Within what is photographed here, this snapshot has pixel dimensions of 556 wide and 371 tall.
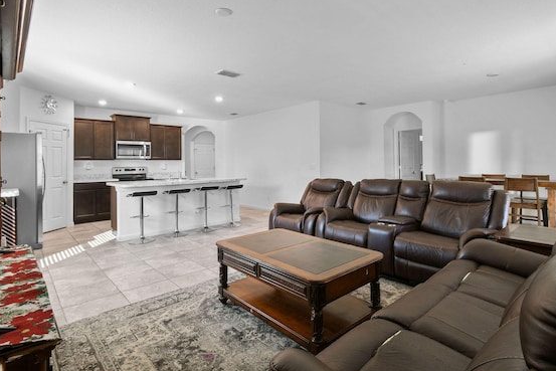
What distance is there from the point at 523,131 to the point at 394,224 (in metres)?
4.92

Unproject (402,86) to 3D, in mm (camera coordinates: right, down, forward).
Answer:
(2351, -1856, 5608)

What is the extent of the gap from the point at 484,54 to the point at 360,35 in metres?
1.90

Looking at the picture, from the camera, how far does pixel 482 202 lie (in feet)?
9.98

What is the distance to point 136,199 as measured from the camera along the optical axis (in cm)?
528

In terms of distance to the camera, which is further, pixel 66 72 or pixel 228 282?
pixel 66 72

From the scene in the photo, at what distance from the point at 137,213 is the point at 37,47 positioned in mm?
2661

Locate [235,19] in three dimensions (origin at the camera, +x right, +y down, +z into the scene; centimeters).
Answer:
(-41, -164, 299)

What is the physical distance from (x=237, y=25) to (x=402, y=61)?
245 cm

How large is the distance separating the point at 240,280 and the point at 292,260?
89 cm

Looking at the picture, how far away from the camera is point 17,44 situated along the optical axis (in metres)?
2.12

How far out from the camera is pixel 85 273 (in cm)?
356

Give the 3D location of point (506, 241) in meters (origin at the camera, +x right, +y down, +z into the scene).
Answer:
(1.85, 0.46, 2.42)

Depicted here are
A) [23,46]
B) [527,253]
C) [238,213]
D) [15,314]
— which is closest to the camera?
[15,314]

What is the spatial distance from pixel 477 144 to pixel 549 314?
721 cm

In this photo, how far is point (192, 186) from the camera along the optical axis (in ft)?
18.9

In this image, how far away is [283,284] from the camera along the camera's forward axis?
2.15 m

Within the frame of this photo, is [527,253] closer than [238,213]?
Yes

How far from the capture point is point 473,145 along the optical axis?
6687mm

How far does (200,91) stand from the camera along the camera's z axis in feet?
19.5

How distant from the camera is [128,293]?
3.02 m

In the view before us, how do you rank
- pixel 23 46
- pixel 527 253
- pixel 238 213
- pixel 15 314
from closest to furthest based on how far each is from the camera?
pixel 15 314 < pixel 527 253 < pixel 23 46 < pixel 238 213

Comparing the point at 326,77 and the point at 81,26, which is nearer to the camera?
the point at 81,26
